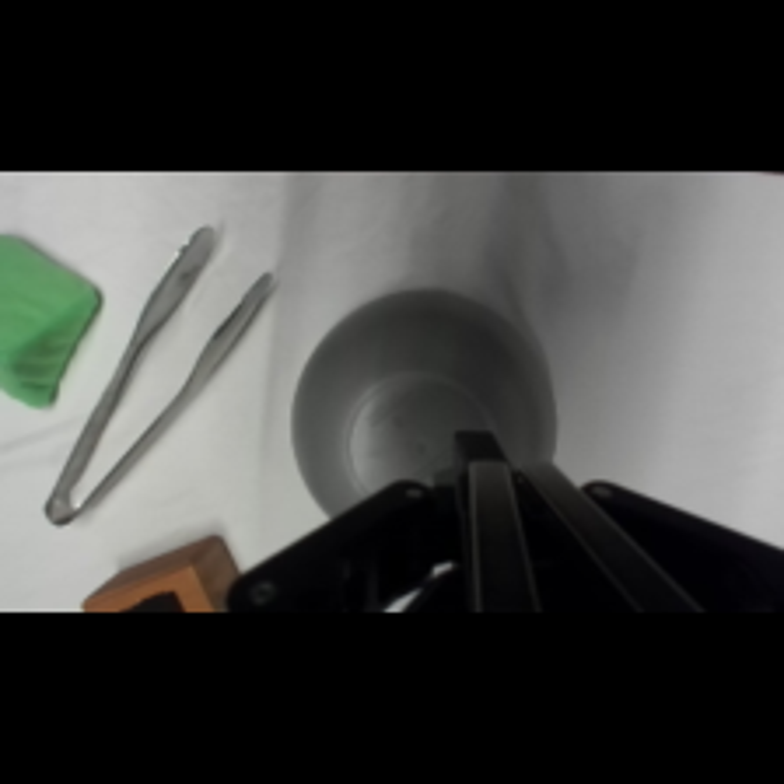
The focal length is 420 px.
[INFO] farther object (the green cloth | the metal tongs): metal tongs
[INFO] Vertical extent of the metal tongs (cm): 2.1
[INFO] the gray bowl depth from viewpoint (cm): 22.8
